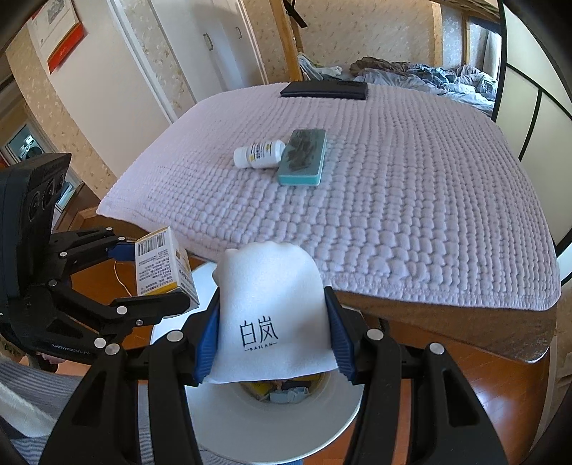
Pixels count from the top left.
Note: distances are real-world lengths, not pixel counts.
| line length point [447, 336] to point [300, 299] | 5.0 in |
| point [415, 102] vs point [447, 336] closest | point [447, 336] |
| depth offset point [307, 88] relative to point [300, 299] | 9.9 in |
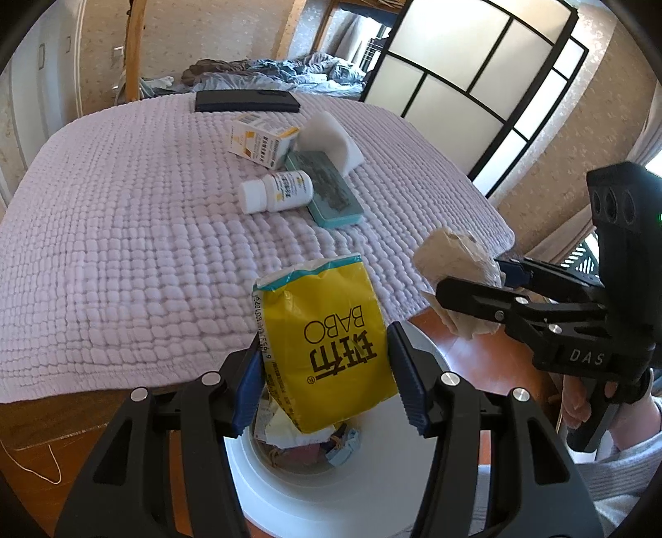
| line length point [434, 226] to point [229, 334] | 9.5 in |
| point [407, 227] vs point [229, 334] closest | point [229, 334] |
| depth offset point [468, 135] relative to point [179, 101] | 27.7 in |
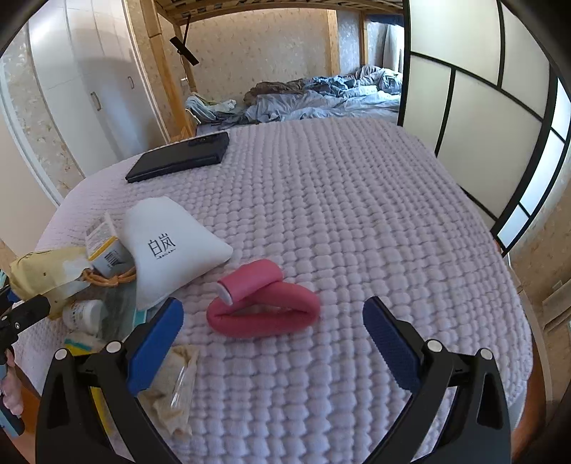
| line length point [110, 336] to point [267, 97] | 67.9 in |
| point [110, 336] vs point [262, 112] closest | point [110, 336] |
| depth offset point [168, 116] relative to point [267, 97] | 28.7 in |
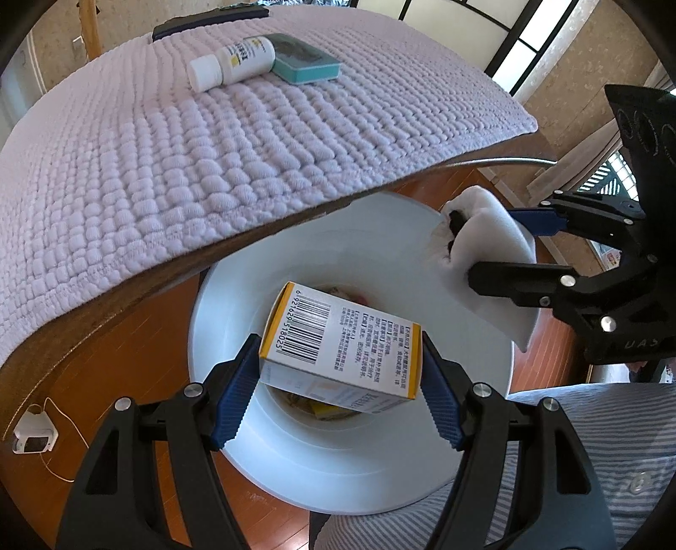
| line length point [507, 87] to point [132, 159] | 69.3 in |
| point [462, 88] vs point [388, 364] closest | point [388, 364] |
| depth offset point [188, 104] relative to point [132, 159] | 0.9 in |
